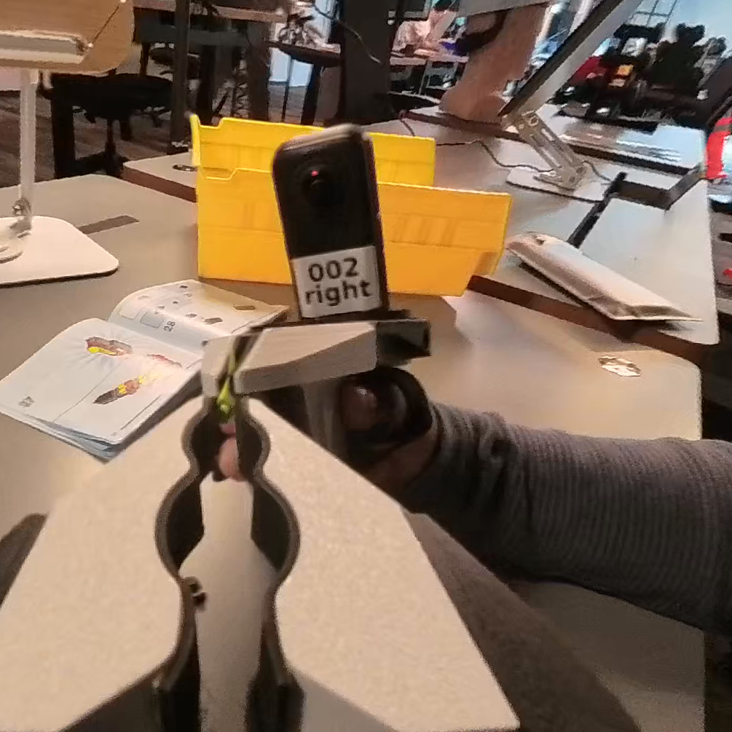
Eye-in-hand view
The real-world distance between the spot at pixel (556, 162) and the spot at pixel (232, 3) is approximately 220 cm.
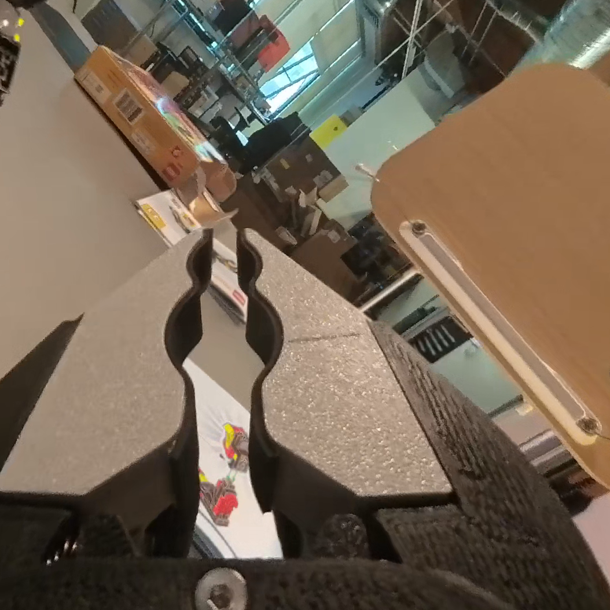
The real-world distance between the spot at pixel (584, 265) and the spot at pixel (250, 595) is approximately 45 cm.
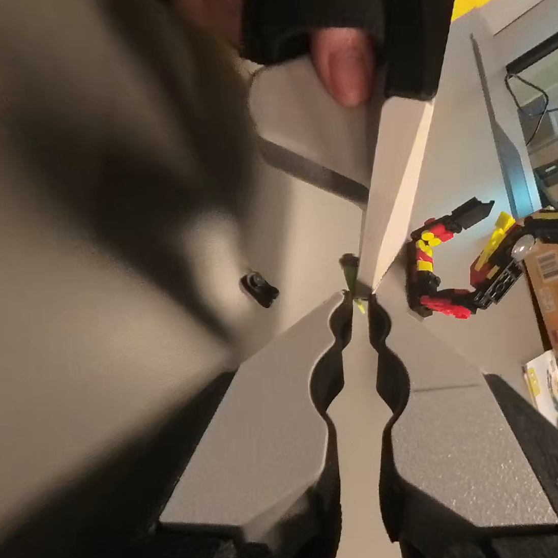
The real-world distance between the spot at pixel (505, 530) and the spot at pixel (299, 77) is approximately 14 cm.
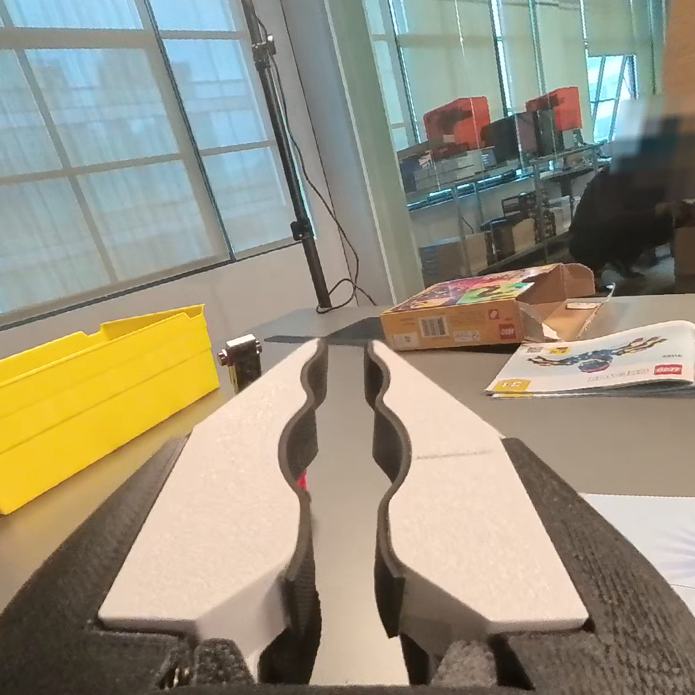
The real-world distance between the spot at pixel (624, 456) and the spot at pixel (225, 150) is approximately 356 cm.
